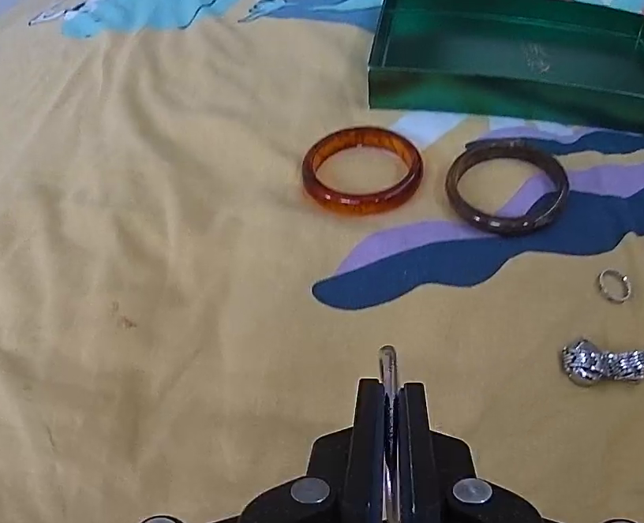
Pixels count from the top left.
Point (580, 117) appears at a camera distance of 31.2cm.
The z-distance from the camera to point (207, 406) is 21.1cm.
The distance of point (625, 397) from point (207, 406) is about 19.2cm.
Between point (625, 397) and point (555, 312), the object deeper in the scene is point (555, 312).
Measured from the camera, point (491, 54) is 39.5cm away.
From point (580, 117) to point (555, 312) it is 18.0cm.
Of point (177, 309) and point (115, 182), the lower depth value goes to point (177, 309).
